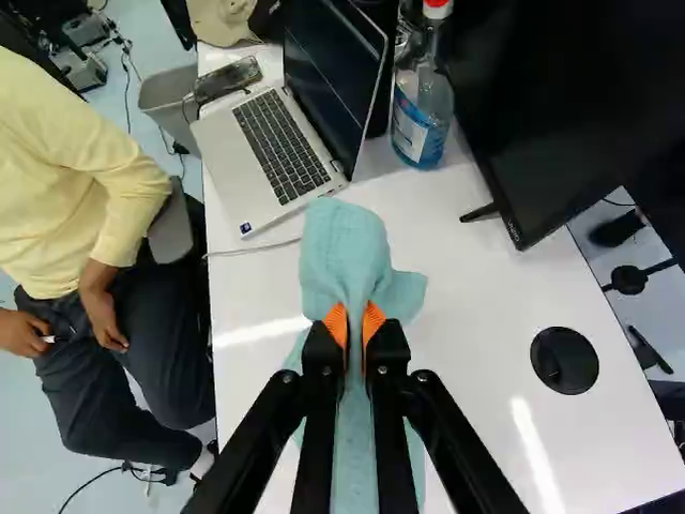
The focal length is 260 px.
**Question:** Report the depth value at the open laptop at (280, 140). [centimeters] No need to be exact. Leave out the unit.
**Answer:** 50

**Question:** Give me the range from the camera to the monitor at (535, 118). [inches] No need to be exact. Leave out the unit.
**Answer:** 11

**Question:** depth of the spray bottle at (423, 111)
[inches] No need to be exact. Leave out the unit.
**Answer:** 14

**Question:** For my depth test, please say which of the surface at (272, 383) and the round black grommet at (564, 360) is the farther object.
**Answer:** round black grommet at (564, 360)

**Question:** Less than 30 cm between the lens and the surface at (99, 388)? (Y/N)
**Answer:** N

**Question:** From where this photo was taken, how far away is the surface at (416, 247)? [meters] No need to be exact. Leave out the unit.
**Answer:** 0.42

